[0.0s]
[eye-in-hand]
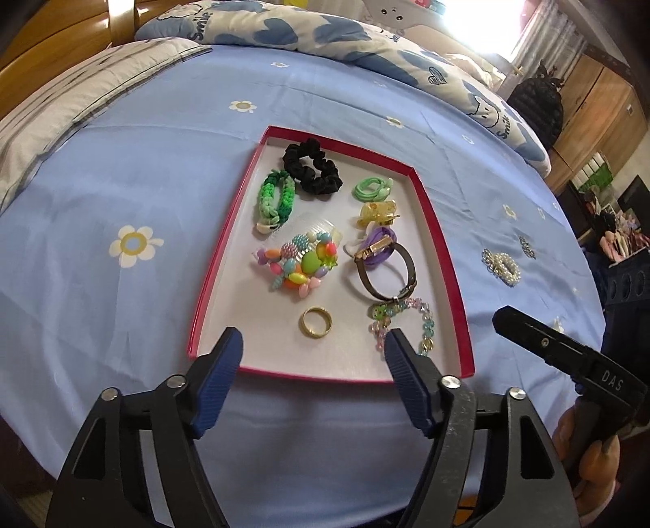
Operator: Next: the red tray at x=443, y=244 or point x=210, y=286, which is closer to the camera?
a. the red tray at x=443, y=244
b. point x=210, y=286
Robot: b
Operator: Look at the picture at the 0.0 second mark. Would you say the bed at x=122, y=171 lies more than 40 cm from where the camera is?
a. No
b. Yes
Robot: a
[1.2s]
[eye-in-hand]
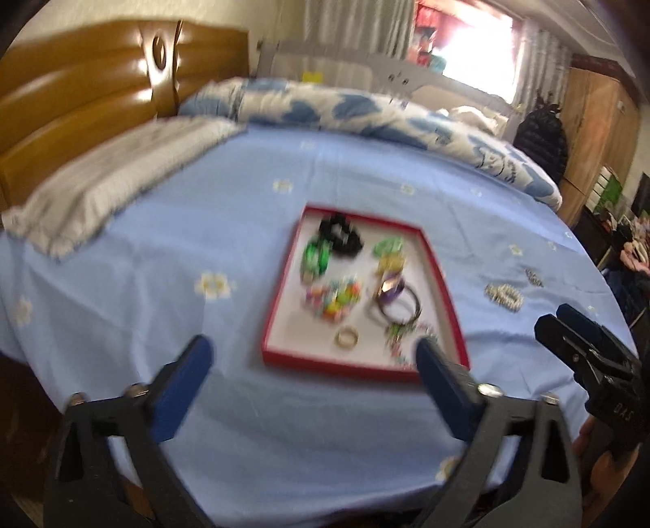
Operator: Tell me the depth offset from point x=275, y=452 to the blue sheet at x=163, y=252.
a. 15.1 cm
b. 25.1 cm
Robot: a
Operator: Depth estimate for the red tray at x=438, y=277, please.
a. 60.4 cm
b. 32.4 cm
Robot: b
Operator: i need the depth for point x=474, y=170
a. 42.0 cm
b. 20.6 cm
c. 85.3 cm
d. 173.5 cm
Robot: c
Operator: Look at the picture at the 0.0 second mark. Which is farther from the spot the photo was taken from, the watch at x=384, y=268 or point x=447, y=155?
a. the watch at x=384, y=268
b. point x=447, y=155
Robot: b
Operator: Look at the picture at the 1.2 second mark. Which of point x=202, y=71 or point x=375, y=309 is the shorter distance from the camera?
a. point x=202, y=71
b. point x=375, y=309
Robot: b
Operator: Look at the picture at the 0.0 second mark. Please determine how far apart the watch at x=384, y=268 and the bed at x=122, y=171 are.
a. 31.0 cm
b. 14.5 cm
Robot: a
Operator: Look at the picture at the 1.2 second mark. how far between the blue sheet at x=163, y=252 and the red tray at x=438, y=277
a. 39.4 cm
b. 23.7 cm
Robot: a
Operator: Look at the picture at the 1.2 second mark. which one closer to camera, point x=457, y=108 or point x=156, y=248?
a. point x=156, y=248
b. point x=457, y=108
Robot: a
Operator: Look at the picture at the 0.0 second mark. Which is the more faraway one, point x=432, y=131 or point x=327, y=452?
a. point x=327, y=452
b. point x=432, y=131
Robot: b
